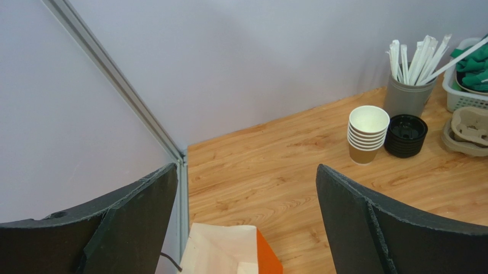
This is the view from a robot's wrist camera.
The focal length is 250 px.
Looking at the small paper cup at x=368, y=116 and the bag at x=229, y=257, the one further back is the small paper cup.
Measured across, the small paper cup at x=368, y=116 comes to 9.0 cm.
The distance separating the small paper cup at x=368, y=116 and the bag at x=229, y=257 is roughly 45.4 cm.
